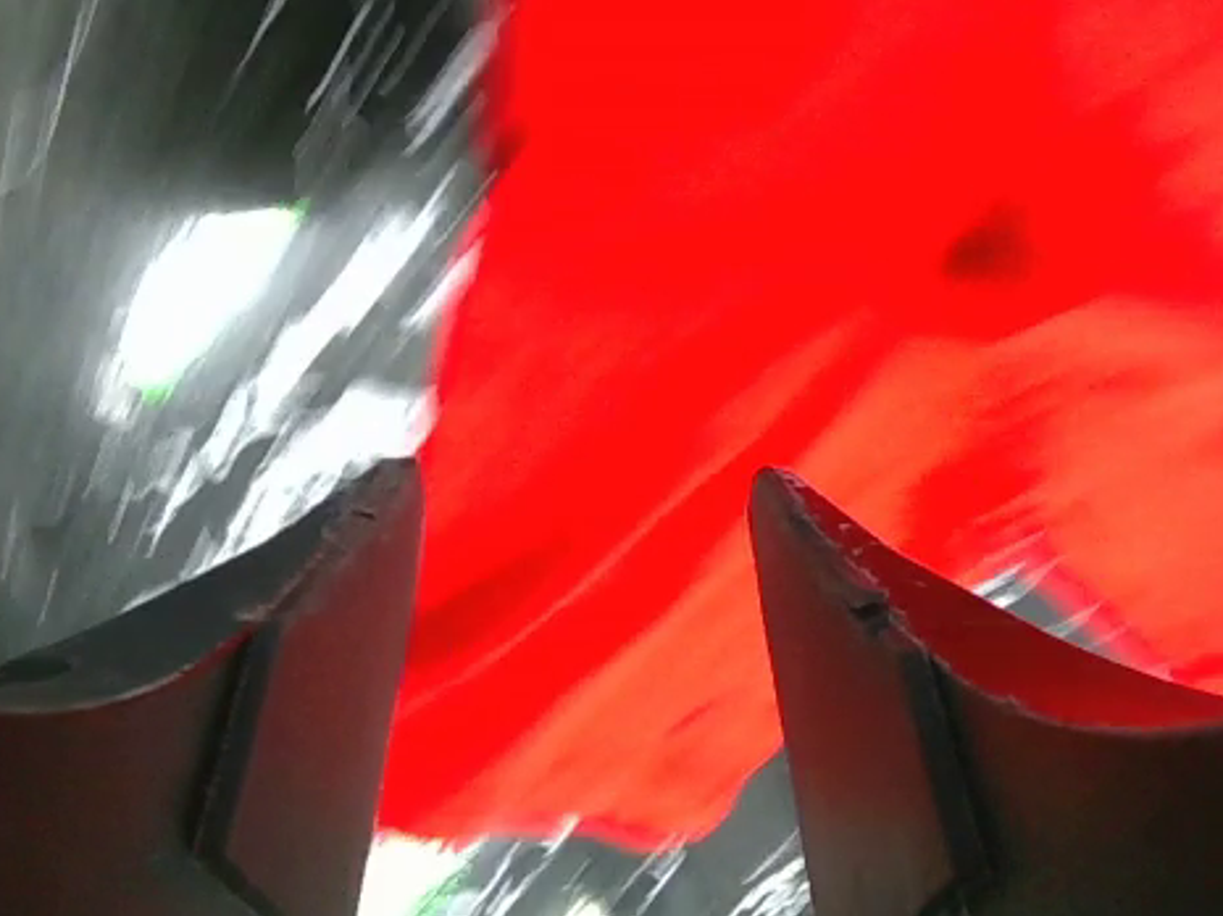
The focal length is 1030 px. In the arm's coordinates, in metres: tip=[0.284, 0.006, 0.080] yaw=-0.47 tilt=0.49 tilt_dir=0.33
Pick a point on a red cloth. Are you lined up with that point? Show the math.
Red cloth: pixel (966, 85)
Where the gripper would land: (467, 284)
Offset right in the image ≈ 0.111 m
Offset up in the image ≈ 0.033 m
Image right, in the arm's axes = (cos(yaw), sin(yaw)) = (cos(-0.47), sin(-0.47)) = (0.892, -0.453)
Image up, in the arm's axes = (-sin(yaw), cos(yaw)) = (0.453, 0.892)
Move = offset right × image right + offset up × image up = 0.111 × (0.892, -0.453) + 0.033 × (0.453, 0.892) = (0.114, -0.021) m
New position = tip + move = (0.284, 0.006) + (0.114, -0.021) = (0.398, -0.015) m
Distance to move = √(0.114² + (-0.021)²) = 0.116 m
Lined up (within 0.02 m)? 0.116 ≥ 0.02, so no
